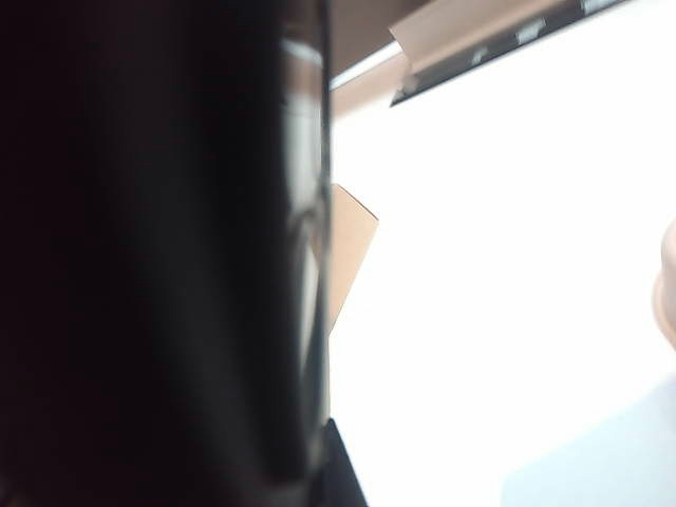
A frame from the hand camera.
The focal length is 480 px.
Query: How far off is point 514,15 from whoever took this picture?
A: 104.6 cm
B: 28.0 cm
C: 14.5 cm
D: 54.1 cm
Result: D
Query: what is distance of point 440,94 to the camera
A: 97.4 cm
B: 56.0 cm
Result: B
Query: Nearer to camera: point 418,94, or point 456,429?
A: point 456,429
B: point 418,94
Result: A
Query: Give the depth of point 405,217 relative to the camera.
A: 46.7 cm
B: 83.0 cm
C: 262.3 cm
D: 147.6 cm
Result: A
